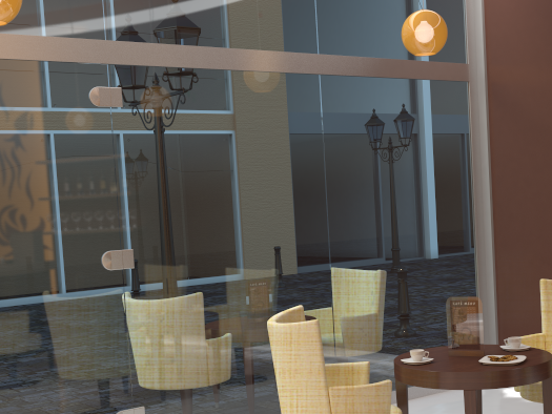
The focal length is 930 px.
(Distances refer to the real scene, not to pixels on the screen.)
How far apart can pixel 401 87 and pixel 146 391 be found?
305cm

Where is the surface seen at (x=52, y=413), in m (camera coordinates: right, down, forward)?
(-1.33, 1.23, 5.54)

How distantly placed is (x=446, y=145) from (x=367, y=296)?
1.45 meters

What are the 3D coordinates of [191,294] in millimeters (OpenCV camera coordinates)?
(-549, 575, 6108)

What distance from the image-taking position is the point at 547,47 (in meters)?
7.15

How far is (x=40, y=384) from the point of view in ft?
18.1

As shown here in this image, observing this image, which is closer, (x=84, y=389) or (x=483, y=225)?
(x=84, y=389)

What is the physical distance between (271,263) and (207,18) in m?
1.69

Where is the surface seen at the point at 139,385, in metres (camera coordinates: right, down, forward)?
(-0.86, 1.12, 5.87)

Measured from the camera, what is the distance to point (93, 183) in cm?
575

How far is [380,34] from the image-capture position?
23.3 feet

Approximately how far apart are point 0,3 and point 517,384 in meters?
3.10

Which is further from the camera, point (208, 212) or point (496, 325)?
point (496, 325)

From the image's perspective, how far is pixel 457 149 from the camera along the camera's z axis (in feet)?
24.8

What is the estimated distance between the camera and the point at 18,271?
17.9ft

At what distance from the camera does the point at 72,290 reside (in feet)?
18.5

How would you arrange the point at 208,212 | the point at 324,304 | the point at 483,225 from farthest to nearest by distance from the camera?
1. the point at 483,225
2. the point at 324,304
3. the point at 208,212

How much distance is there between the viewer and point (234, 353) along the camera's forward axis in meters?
6.28

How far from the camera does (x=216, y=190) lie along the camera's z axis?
624 cm

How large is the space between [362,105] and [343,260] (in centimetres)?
116

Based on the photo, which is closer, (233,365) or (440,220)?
(233,365)

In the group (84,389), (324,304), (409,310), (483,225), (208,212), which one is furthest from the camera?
(483,225)

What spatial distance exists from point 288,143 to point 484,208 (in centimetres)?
203
